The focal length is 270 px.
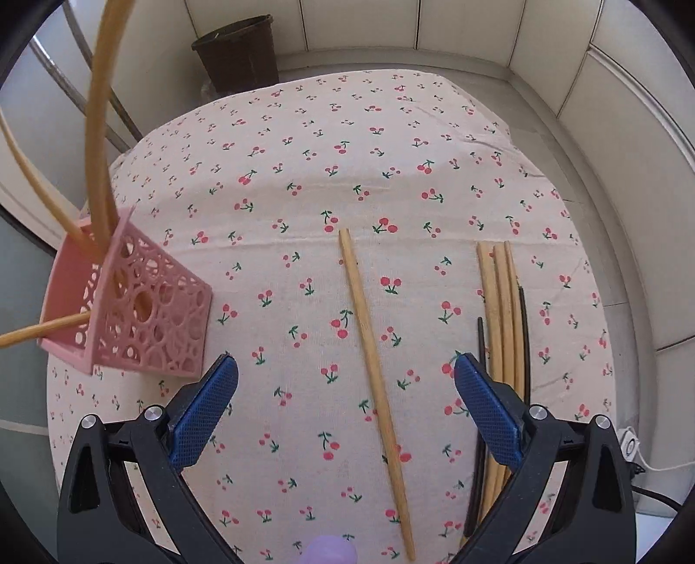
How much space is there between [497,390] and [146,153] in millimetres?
450

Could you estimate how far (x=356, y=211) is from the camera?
7.78 inches

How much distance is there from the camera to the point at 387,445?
13.8 cm

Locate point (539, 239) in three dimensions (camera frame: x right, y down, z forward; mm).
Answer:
(164, -38, 184)

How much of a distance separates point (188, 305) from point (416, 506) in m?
0.20

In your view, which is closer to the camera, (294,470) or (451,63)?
(294,470)

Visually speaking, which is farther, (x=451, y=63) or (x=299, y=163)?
(x=451, y=63)

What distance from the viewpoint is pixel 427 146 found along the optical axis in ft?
0.70

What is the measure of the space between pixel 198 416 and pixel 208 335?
0.368 feet

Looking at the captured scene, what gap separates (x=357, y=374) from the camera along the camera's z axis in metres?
0.16

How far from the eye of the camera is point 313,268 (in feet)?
0.60

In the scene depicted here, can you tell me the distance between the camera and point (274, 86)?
0.27m

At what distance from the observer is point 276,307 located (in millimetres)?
176

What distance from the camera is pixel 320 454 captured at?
0.456 ft

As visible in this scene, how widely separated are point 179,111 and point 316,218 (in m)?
0.82

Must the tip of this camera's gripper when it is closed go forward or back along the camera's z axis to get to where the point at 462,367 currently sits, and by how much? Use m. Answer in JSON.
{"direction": "back", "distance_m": 0.029}

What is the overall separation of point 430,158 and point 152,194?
0.29 metres

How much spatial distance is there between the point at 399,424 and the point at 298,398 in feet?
0.21

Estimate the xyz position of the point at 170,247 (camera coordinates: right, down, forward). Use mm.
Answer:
(-158, -32, 201)

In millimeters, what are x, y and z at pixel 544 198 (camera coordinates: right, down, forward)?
(194, -84, 202)

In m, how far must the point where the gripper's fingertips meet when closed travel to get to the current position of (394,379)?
0.04

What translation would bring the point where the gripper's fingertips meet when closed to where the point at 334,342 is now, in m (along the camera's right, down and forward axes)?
(-0.008, 0.002, 0.034)

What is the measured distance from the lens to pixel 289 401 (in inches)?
5.99

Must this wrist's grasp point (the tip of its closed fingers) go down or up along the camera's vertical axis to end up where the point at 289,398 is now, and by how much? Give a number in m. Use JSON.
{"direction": "down", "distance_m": 0.037}

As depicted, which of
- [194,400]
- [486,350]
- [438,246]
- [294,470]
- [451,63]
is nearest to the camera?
[194,400]

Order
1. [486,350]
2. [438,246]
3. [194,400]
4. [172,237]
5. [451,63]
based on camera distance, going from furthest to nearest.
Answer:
[451,63], [172,237], [438,246], [486,350], [194,400]

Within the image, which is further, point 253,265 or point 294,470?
point 253,265
